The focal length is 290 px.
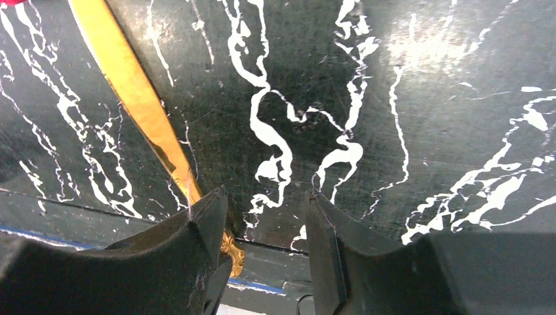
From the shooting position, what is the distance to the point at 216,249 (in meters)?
0.12

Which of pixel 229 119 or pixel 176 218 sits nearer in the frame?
pixel 176 218

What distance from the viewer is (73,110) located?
186mm

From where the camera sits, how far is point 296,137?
16.2cm

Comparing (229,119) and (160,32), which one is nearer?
(160,32)

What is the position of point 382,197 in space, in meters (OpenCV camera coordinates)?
(0.064, 0.023, 0.175)

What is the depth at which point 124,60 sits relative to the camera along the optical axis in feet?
0.50

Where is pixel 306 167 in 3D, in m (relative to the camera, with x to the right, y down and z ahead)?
(0.017, 0.004, 0.174)

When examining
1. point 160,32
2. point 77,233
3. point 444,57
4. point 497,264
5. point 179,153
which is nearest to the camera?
point 497,264

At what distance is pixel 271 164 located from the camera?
0.18m

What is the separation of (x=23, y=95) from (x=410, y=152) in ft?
0.81

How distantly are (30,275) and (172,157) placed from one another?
0.535 ft

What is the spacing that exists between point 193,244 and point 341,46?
102 millimetres

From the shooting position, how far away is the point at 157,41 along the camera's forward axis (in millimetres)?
144

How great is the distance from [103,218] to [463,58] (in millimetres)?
304

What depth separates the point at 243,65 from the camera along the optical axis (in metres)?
0.14

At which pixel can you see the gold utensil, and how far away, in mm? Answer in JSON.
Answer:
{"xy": [128, 82], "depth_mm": 161}

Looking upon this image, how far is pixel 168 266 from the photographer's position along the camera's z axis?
68 millimetres
